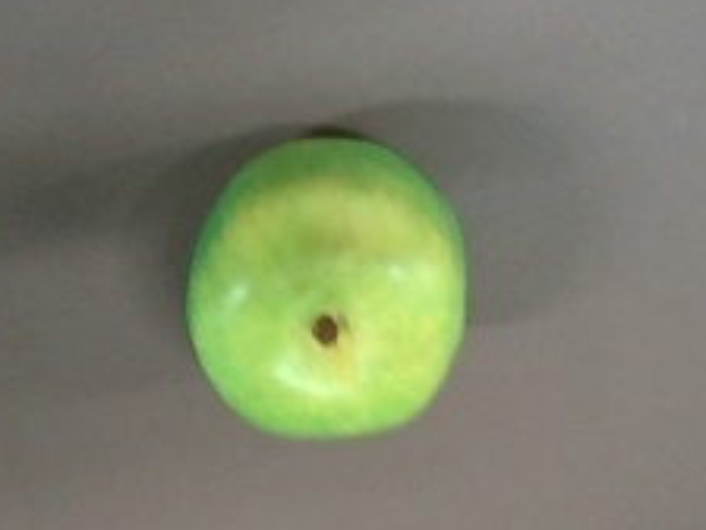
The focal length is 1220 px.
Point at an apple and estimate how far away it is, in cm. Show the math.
Pixel: (323, 288)
Edges: (327, 137), (327, 440)
Apparent size = 440 - 137 = 303 px
Physical size ≈ 8.2 cm
Depth = focal length × physical size / apparent size = 1220 × 8.2 / 303 = 33.0 cm
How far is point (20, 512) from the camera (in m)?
0.419
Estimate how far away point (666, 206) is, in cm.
37.4
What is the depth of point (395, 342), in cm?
31.5
